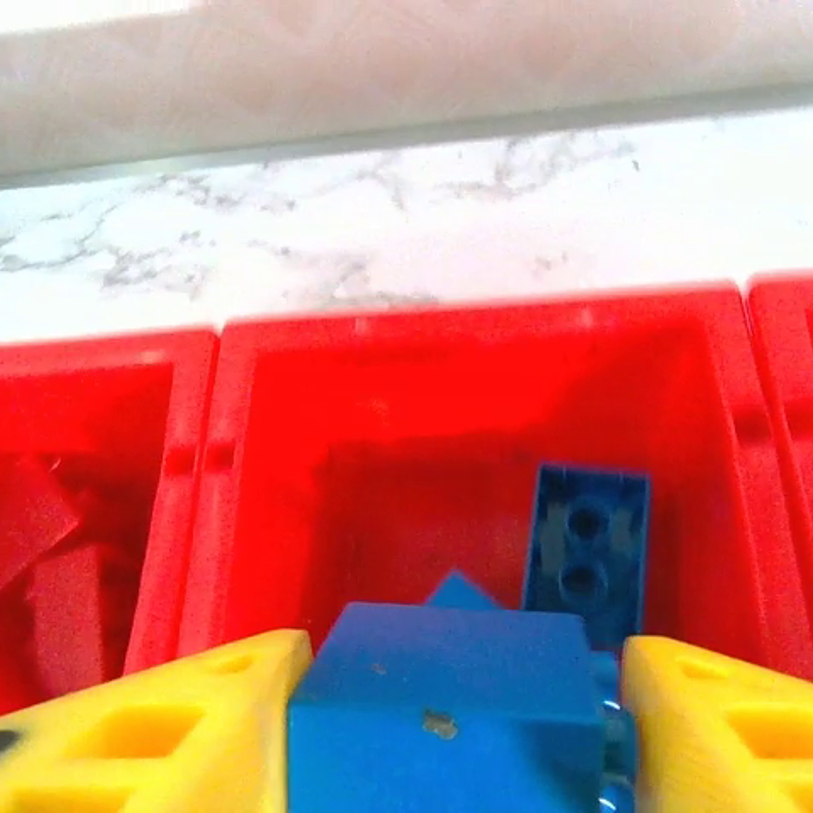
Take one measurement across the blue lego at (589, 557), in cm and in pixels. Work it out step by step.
True size ~ 3.0 cm
Edge pixels: (529, 551), (643, 564)
Size in the image = sqrt((643 - 529)**2 + (564 - 551)**2) = 115 px
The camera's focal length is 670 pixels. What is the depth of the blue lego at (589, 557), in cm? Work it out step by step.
Depth = focal length * true size / size in the image = 670 * 3.0 / 115 = 17.5 cm
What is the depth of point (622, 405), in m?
0.175
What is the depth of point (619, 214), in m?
0.253
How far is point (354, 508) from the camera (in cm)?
21.4
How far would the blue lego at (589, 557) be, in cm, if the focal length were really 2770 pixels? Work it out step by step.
Depth = focal length * true size / size in the image = 2770 * 3.0 / 115 = 72.3 cm
